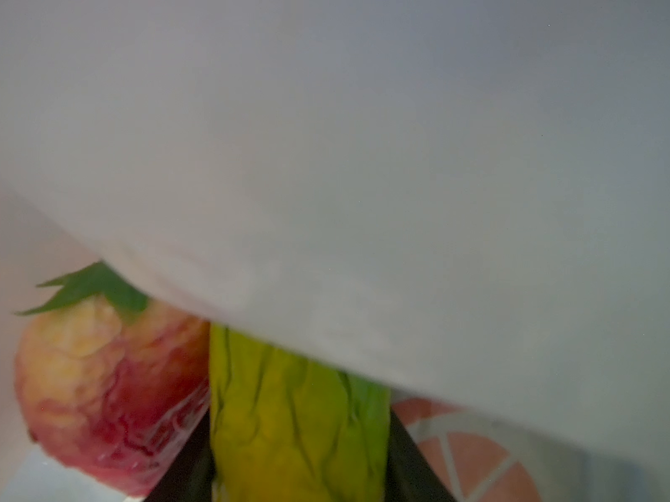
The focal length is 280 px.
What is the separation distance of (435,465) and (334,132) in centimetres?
11.9

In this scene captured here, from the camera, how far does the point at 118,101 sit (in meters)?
0.12

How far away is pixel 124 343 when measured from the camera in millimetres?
68

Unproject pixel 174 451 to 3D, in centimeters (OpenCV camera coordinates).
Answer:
(-4.7, 5.5, 7.9)

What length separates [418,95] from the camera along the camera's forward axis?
105mm

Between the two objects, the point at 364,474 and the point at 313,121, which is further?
the point at 313,121

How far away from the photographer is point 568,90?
0.10 m

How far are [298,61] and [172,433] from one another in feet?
0.42

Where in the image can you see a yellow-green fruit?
(277, 377)

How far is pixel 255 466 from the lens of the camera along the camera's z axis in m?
0.06

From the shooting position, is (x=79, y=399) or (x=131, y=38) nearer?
(x=79, y=399)

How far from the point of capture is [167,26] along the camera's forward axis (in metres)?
0.12

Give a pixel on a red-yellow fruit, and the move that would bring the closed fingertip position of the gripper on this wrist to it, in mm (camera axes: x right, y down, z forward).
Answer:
(103, 382), offset (-46, -17, -29)

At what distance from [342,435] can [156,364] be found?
0.168 ft

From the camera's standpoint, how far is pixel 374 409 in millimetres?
68

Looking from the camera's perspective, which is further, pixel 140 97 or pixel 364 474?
pixel 140 97

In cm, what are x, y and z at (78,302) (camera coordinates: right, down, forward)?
(-6.5, 1.2, 6.5)

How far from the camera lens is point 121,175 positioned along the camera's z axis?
0.12 metres

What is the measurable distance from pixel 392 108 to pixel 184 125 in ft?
0.29
